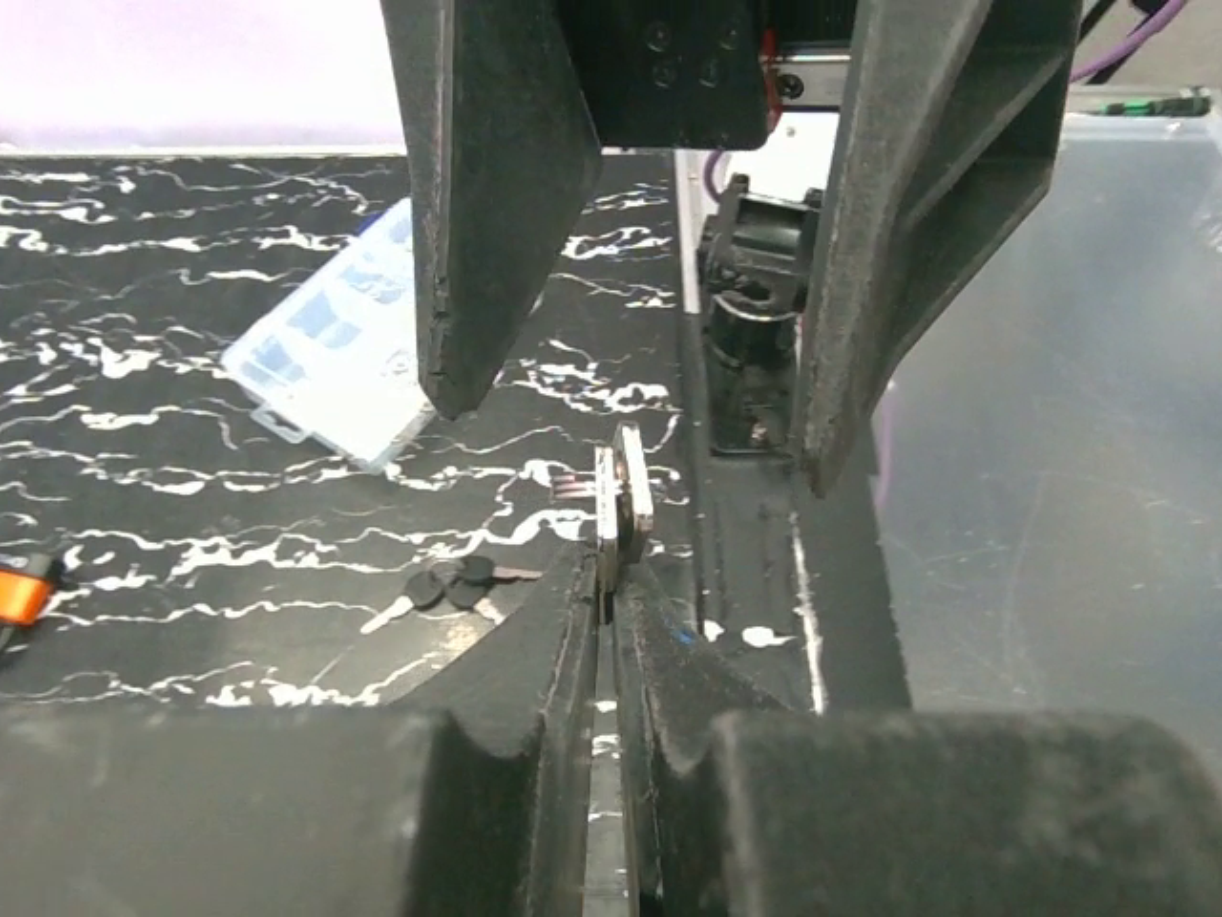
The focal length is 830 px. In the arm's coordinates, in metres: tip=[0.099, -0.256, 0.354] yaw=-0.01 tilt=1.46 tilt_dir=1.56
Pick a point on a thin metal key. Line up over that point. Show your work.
Thin metal key: pixel (424, 587)
Spot straight below the gripper: (586, 854)
Offset right in the image: about -0.104 m
Offset up in the image: about 0.150 m
Image right, in the arm's axes = (cos(yaw), sin(yaw)) = (cos(-0.01), sin(-0.01)) = (1.000, -0.010)
Image up, in the arm's axes = (-sin(yaw), cos(yaw)) = (0.010, 1.000)
Move = offset right * image right + offset up * image up = -0.104 * (1.000, -0.010) + 0.150 * (0.010, 1.000) = (-0.102, 0.151) m
Target = tip + move = (0.099, -0.256) + (-0.102, 0.151) = (-0.003, -0.105) m
Length of the move = sqrt((-0.102)^2 + 0.151^2) = 0.182 m
Lined up before moving (within 0.02 m)? 0.182 >= 0.02, so no
